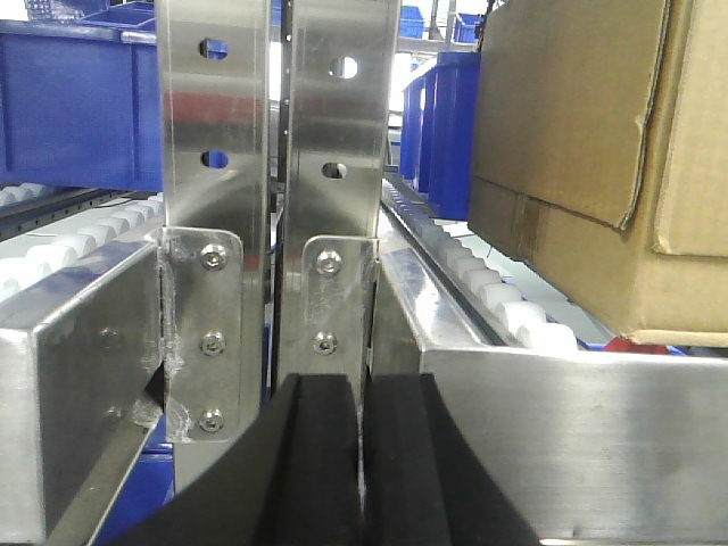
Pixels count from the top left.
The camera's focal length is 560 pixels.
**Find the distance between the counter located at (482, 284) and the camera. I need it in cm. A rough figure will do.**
roughly 35 centimetres

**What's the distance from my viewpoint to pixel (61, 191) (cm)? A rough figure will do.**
roughly 75 centimetres

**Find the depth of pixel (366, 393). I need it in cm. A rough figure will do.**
roughly 10 centimetres

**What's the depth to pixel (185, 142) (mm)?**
roughly 265 millimetres

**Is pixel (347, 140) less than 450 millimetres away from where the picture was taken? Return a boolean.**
true

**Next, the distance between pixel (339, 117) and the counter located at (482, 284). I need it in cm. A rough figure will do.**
roughly 14 centimetres

